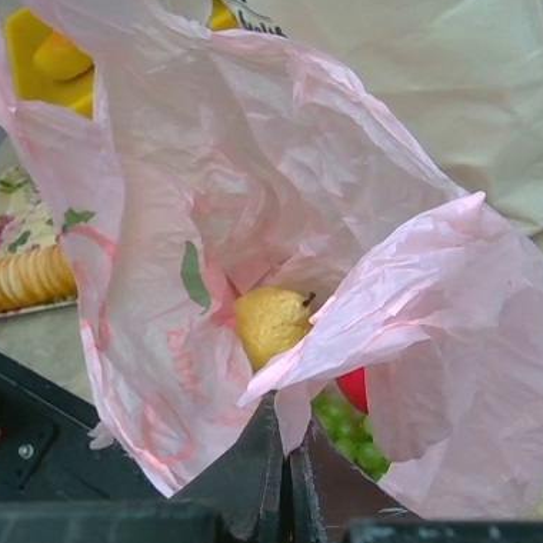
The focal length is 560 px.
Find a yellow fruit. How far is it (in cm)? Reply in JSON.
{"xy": [60, 60], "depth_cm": 71.1}
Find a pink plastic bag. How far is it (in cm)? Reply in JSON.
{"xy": [320, 179], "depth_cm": 33.7}
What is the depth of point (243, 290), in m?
0.446
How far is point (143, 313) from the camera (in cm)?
36.0
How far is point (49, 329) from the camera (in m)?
0.606
